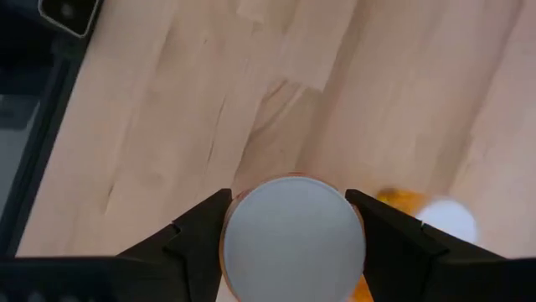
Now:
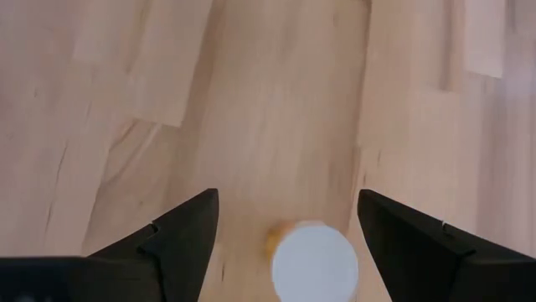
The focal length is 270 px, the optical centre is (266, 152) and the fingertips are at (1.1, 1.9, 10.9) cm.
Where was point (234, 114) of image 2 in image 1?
[369, 87]
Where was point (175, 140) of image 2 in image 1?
[316, 103]
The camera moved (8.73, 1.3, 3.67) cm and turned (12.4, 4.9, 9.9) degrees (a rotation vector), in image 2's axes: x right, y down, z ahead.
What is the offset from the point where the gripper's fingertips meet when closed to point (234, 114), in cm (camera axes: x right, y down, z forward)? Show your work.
In image 1: (369, 87)
Lens distortion: small
Without the rotation = (369, 87) rotated by (-12.4, -4.9, -9.9) degrees = (333, 134)
Parallax in x = 333 − 234 = 99 px
Pixels from centre = 333 − 266 = 67 px
Depth = (focal length × move right − pixels from centre × move ahead) / parallax = (270 × 8.73 − 67 × 3.67) / 99 = (2357.1 − 245.89) / 99 = 2111.21 / 99 = 21.3 cm
Right of the camera = (x − centre x) × depth / focal length = (234 − 266) × 21.3 / 270 = -2.5 cm
Down from the camera = (y − centre y) × depth / focal length = (114 − 152) × 21.3 / 270 = -3.0 cm
From the fingertips = (right, down, depth) − fingertips = (-2.5, -3.0, 21.3) − (1.1, 1.9, 10.9) = (-3.6, -4.9, 10.4) cm
Would closing now pinch that exact spot? no
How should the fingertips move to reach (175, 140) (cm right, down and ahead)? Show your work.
In image 1: (316, 103)
Lens distortion: small
Without the rotation = (316, 103) rotated by (-12.4, -4.9, -9.9) degrees = (288, 156)
Parallax in x = 288 − 175 = 113 px
Pixels from centre = 288 − 266 = 22 px
Depth = (focal length × move right − pixels from centre × move ahead) / parallax = (270 × 8.73 − 22 × 3.67) / 113 = (2357.1 − 80.74) / 113 = 2276.36 / 113 = 20.1 cm
Right of the camera = (x − centre x) × depth / focal length = (175 − 266) × 20.1 / 270 = -6.8 cm
Down from the camera = (y − centre y) × depth / focal length = (140 − 152) × 20.1 / 270 = -0.9 cm
From the fingertips = (right, down, depth) − fingertips = (-6.8, -0.9, 20.1) − (1.1, 1.9, 10.9) = (-7.9, -2.8, 9.2) cm
Would closing now pinch that exact spot? no
